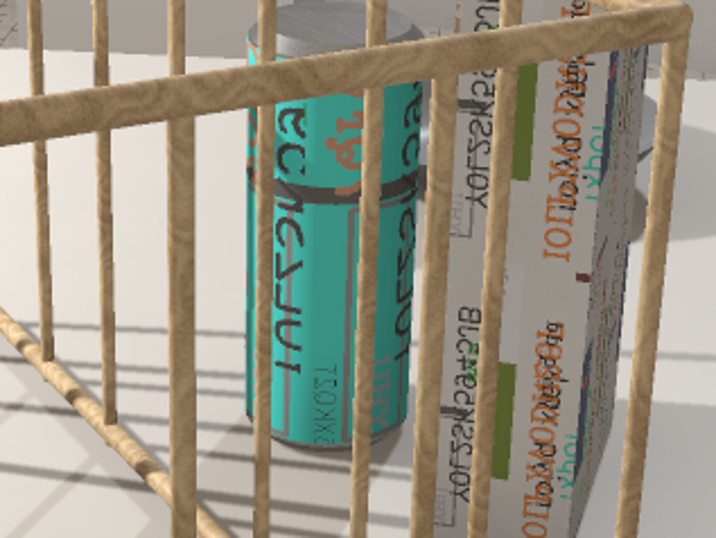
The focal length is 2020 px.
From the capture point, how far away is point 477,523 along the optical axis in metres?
0.45

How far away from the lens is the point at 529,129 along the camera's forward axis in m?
0.53

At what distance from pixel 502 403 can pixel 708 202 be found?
12.43 inches

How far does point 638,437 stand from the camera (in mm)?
389

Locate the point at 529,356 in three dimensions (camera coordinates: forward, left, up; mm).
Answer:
(554, -47, -24)

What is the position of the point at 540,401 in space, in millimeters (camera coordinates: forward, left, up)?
(559, -51, -37)

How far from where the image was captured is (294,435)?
0.63 meters

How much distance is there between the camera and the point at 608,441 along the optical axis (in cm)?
65.1

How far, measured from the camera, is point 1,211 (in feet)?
2.68

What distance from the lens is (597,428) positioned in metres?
0.61

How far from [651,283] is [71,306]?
39.3 cm

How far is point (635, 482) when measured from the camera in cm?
39.3

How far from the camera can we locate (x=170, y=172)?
31.6 cm

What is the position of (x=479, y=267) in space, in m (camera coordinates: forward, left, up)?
(0.548, -0.033, 0.000)
